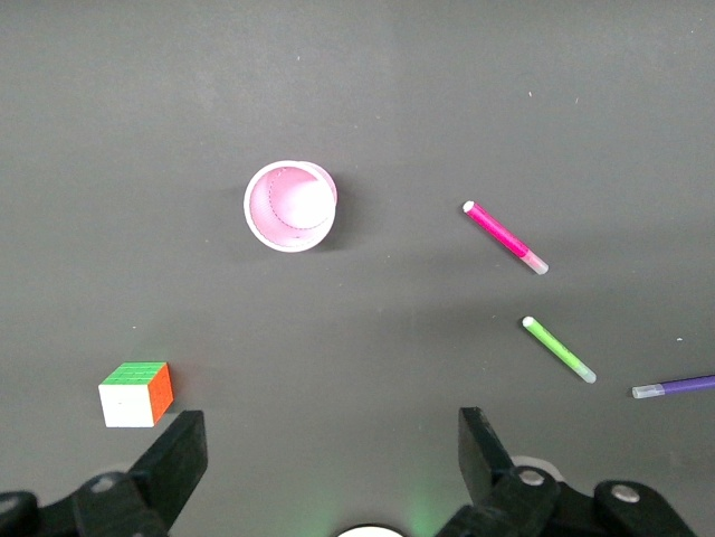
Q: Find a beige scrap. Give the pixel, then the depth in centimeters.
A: I don't see a beige scrap.
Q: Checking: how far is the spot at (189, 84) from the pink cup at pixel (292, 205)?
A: 17.5 centimeters
